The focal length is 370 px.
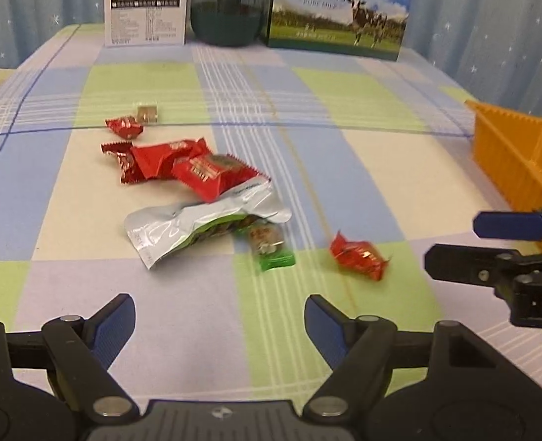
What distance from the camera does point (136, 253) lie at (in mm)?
243

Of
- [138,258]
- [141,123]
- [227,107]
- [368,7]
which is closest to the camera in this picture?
[138,258]

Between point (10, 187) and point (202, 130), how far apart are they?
7.71 inches

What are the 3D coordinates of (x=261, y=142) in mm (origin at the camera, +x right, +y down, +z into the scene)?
(-8, -78, 366)

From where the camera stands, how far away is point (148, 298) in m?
0.220

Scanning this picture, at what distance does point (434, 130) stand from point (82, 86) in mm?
468

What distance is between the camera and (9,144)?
0.302 m

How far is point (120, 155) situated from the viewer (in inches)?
11.55

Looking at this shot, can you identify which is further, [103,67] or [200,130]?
[103,67]

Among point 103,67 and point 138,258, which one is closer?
point 138,258

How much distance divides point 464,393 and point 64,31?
2.519ft

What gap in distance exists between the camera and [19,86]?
1.248ft

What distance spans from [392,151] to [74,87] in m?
0.393

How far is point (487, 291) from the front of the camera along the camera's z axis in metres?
0.274

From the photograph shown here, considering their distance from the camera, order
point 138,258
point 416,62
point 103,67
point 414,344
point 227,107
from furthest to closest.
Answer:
point 416,62 → point 103,67 → point 227,107 → point 138,258 → point 414,344

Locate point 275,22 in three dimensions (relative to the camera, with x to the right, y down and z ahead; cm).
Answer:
(1.6, -33.2, 56.0)

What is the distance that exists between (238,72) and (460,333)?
47.1cm

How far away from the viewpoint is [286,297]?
24.1cm

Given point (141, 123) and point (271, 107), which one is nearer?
point (141, 123)

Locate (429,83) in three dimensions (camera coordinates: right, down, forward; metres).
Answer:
(0.301, -0.248, 0.611)

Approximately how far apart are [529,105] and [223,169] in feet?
3.738

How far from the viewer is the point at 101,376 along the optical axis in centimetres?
6.6

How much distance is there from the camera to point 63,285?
21.1 cm
